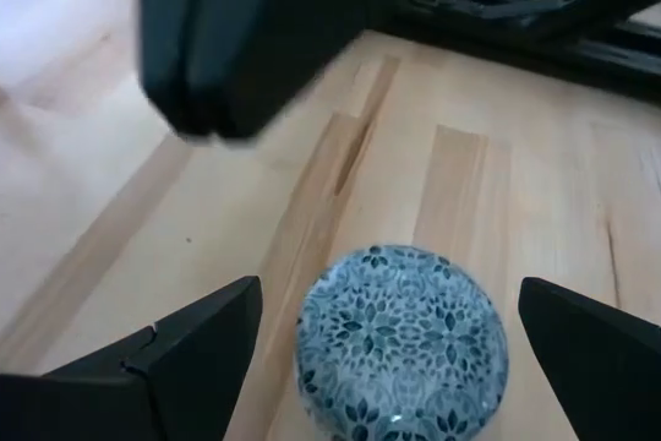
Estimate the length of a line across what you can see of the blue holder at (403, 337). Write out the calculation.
True size ≈ 6.1 cm
Opposite edges: (298, 343), (506, 343)
Size in pixels = 506 − 298 = 208 px
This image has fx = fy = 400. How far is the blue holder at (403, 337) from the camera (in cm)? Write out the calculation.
Distance from the camera = focal length × true size ÷ size in pixels = 400 × 6.1 ÷ 208 = 11.7 cm
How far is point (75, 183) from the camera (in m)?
0.18
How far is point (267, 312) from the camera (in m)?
0.15
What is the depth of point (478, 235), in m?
0.19
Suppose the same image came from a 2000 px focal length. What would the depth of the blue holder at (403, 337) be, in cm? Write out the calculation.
Distance from the camera = focal length × true size ÷ size in pixels = 2000 × 6.1 ÷ 208 = 58.7 cm
